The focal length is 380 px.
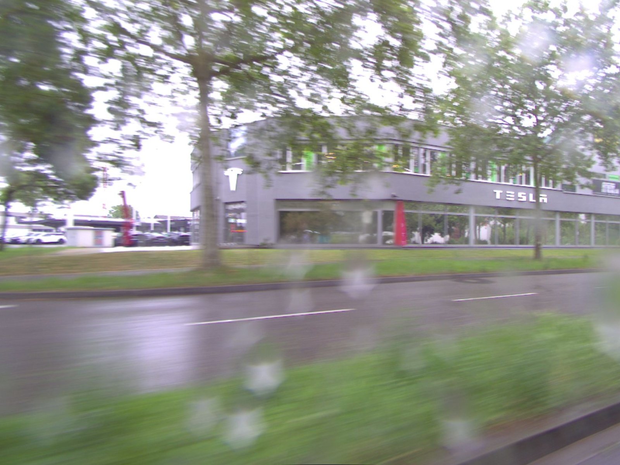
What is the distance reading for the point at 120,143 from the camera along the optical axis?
14212mm

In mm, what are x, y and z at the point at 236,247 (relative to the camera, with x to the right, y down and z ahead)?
(-4250, 825, 22546)

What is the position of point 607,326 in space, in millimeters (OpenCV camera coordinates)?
(3427, 1043, 4192)

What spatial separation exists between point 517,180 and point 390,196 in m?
12.5

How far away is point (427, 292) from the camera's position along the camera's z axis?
9.43m

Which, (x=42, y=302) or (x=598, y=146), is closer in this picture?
(x=42, y=302)

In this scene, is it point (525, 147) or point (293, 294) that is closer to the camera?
point (293, 294)

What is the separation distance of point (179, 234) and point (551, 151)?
34.8m

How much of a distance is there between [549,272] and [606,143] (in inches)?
308

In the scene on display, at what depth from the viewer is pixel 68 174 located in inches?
1004

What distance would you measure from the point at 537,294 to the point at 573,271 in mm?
7683

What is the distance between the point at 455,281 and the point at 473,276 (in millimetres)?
1891

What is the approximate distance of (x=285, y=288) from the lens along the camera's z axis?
9935 millimetres

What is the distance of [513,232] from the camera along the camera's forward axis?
29.5m

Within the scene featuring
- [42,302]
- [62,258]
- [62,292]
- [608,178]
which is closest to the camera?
[42,302]

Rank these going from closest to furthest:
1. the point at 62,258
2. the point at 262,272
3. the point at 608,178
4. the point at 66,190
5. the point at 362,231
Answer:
1. the point at 262,272
2. the point at 62,258
3. the point at 362,231
4. the point at 66,190
5. the point at 608,178

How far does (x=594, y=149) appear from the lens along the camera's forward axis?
16.1 metres

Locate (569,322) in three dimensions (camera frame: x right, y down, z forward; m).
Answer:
(3.00, 1.01, 4.24)

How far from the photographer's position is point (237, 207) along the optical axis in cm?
2766

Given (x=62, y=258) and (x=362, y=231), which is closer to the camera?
(x=62, y=258)

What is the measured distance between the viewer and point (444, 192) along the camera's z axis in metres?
26.5

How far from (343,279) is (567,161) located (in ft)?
56.2

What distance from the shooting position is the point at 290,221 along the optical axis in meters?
38.3
